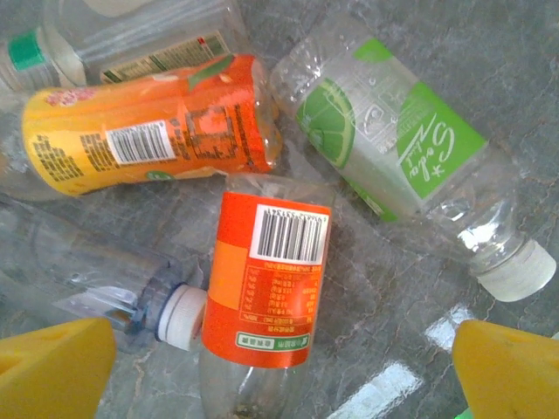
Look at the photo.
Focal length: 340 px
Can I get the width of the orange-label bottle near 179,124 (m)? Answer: About 0.052 meters.
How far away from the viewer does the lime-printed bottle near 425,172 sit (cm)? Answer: About 14.9 centimeters.
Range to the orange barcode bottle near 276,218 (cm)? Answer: About 15.1 centimeters.
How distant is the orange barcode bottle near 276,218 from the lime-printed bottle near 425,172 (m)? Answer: About 0.068 meters.
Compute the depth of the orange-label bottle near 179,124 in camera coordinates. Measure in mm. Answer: About 164 millimeters.
